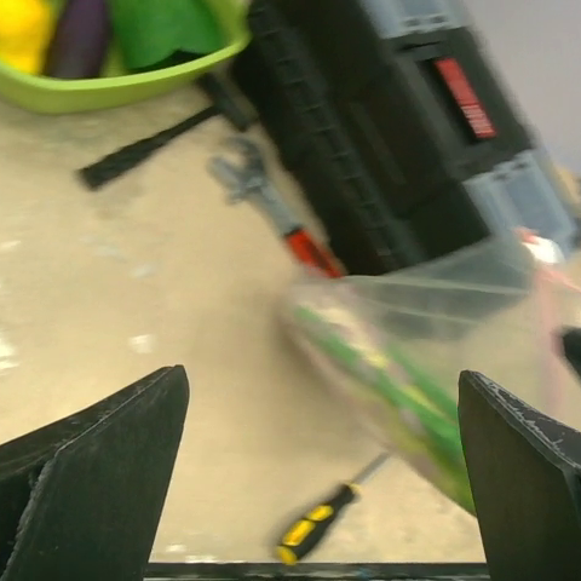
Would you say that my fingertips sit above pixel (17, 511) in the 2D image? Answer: Yes.
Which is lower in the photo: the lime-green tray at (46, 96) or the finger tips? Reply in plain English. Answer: The finger tips are lower in the photo.
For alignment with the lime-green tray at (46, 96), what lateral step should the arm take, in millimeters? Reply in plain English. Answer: The lateral shift required before the jaws line up with the lime-green tray at (46, 96) is 240mm left.
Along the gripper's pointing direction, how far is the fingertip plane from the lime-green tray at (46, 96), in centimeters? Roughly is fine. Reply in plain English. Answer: The remaining forward travel before the fingers are even with the lime-green tray at (46, 96) is 32cm.
